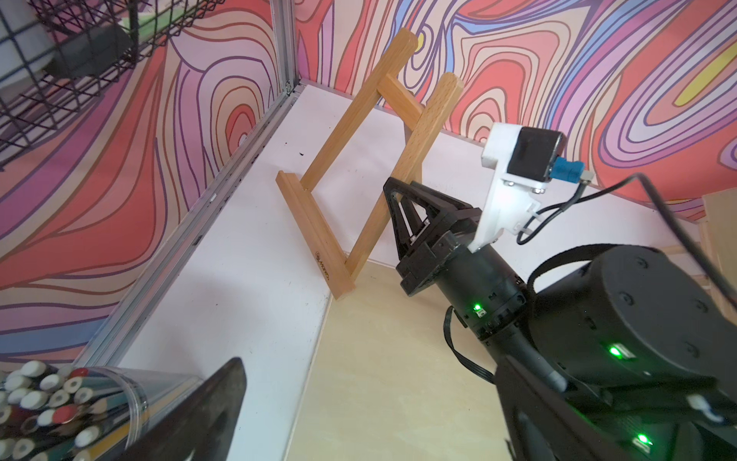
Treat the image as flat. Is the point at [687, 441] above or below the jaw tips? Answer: Below.
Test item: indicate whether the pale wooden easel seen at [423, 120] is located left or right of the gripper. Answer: Right.
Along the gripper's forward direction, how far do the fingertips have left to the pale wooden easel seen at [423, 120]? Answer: 0.203 meters.
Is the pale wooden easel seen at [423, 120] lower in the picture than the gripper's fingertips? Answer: No.
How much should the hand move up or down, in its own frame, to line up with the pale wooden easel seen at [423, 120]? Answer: Up: 0.061 meters.
